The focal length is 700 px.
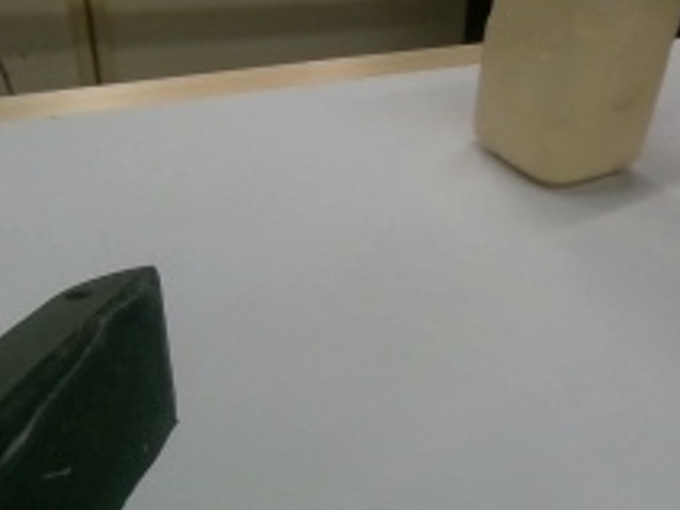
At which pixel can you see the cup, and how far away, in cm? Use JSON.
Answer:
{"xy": [578, 62], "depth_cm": 32.8}

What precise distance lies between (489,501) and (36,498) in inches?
6.41

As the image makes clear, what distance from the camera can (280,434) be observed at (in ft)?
0.740

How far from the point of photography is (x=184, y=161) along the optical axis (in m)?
0.379

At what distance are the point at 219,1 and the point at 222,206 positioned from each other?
4.447 feet

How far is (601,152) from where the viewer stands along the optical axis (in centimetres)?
36.4

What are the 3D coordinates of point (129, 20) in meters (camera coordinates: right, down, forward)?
(-0.429, -0.485, 1.492)

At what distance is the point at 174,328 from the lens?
0.267m

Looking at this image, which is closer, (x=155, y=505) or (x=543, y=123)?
(x=155, y=505)

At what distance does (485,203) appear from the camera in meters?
0.358

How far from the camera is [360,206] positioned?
34.8 centimetres

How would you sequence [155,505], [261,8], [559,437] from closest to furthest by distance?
1. [155,505]
2. [559,437]
3. [261,8]

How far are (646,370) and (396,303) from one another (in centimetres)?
10.1

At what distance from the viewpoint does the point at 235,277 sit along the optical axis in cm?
29.4

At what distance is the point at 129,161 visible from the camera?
1.233 feet

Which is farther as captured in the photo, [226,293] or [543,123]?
[543,123]

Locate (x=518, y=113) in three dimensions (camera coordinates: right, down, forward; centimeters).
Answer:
(9.6, -7.6, 36.5)

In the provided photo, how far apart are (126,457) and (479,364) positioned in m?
0.188
